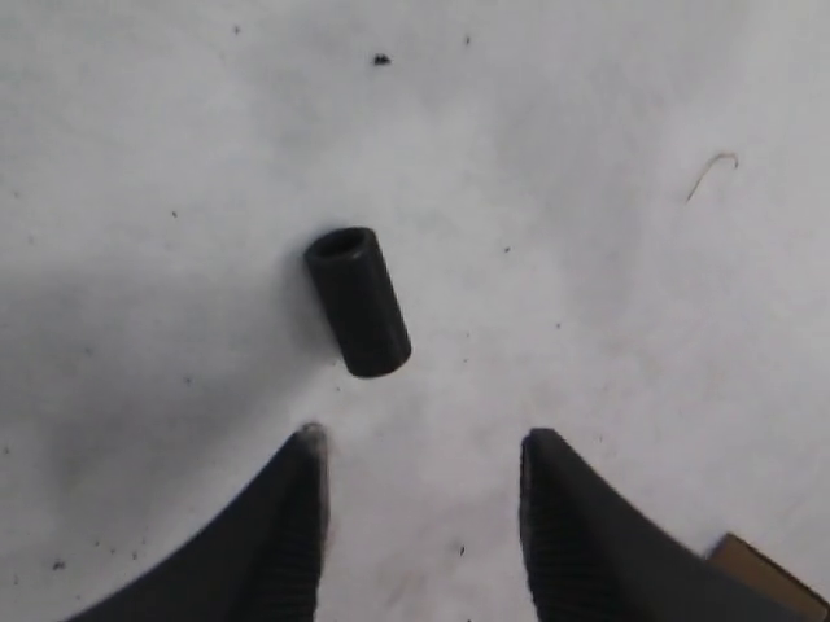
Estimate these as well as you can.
Q1. To pick up the short black cylindrical sleeve at x=359, y=301, how wide is it across, in inches?
A1. 0.7 inches

Q2. How much length does the short black cylindrical sleeve at x=359, y=301 have, in inches?
A2. 1.5 inches

Q3. Find the distance between the short black cylindrical sleeve at x=359, y=301 and the camera. I need it in inches.
A3. 5.7 inches

